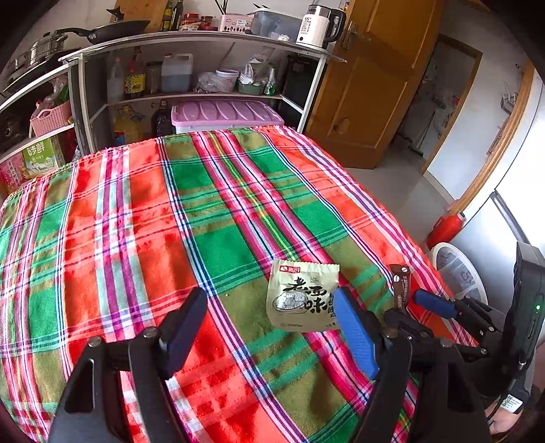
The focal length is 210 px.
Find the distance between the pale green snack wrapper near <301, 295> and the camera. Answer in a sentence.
The camera depth at the pale green snack wrapper near <301, 295> is 14.9 cm.
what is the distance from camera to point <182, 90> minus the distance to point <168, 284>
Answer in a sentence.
The distance from the camera to point <182, 90> exceeds that to point <168, 284> by 66.3 cm.
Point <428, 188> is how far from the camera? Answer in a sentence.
In this image, the depth of point <428, 188> is roughly 183.1 cm.
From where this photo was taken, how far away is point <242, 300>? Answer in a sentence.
Along the camera's viewing axis, point <242, 300> is 14.9 cm out.
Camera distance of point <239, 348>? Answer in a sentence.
The camera sees point <239, 348> at a depth of 12.4 cm.
